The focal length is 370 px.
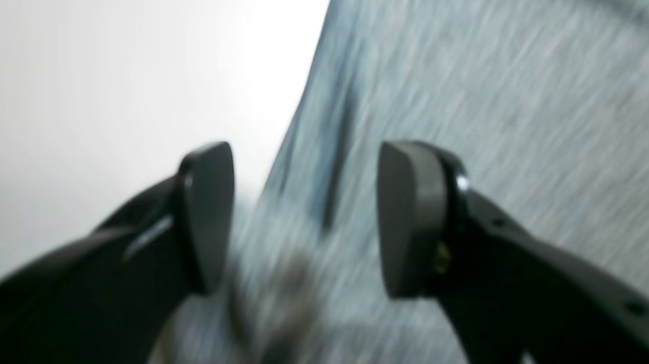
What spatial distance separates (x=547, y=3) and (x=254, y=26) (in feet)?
0.590

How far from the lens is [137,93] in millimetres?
188

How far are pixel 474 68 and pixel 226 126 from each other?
0.145 metres

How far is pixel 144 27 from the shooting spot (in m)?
0.192

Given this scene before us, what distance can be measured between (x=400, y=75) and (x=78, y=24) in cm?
17.3

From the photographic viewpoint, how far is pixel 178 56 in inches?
7.61

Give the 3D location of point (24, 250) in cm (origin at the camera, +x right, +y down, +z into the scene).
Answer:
(-14.5, 3.3, 17.2)

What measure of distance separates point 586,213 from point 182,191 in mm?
230

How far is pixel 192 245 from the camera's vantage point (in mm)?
88

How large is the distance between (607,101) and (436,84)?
112 mm

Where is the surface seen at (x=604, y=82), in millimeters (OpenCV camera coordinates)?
(173, -61, 234)

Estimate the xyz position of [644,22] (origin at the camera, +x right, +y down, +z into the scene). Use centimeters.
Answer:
(20.6, -10.3, 24.4)

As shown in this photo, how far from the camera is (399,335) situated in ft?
0.643

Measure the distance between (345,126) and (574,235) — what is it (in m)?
0.146

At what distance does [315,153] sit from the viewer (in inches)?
7.81

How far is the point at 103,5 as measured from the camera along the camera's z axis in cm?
19.0

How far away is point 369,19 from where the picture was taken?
21.1 cm

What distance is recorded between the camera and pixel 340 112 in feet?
0.667
